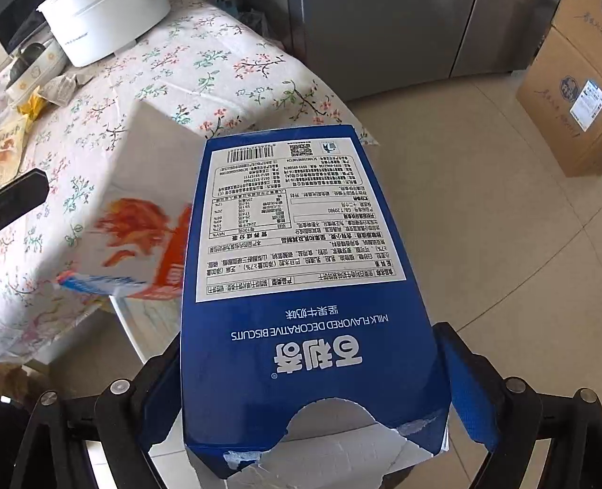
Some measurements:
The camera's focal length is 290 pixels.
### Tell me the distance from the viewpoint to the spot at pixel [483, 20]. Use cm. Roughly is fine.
44

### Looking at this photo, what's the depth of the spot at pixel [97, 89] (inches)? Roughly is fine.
12

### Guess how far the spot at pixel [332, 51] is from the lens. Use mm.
449

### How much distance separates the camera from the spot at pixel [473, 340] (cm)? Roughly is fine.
44

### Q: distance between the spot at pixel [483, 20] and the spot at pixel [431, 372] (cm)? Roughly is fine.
79

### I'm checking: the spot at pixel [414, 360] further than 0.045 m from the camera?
Yes.

